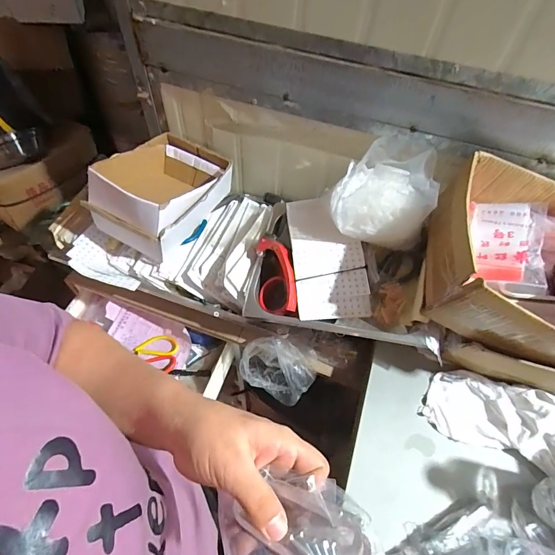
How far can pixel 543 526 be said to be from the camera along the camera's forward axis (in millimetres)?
475

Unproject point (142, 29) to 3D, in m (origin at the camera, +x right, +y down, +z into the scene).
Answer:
(-0.247, -0.455, 0.637)

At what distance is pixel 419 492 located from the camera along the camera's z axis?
50.3 centimetres

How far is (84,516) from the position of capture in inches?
8.40

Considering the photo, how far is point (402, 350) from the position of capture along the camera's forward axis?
63.9cm

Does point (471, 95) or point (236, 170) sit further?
point (236, 170)

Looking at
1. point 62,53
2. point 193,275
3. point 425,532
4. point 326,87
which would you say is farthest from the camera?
point 62,53

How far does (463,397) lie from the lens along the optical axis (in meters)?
0.579

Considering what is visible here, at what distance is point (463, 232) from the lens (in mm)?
468

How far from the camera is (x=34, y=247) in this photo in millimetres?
1468

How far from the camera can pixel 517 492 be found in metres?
0.513

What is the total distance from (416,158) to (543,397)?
1.392ft

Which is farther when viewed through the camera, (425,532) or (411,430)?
(411,430)

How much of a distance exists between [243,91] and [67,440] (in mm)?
661

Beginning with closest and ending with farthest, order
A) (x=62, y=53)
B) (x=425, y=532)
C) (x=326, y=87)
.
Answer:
(x=425, y=532) < (x=326, y=87) < (x=62, y=53)

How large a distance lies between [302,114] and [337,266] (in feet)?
0.956

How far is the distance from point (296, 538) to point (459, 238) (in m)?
0.409

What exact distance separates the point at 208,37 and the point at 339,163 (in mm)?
316

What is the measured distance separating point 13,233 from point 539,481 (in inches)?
68.88

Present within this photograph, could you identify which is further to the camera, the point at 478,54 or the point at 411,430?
the point at 411,430

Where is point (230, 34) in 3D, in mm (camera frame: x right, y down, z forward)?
(-78, -402, 575)

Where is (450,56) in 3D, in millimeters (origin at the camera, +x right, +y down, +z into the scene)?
(242, -310, 487)

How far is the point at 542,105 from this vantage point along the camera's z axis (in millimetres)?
493
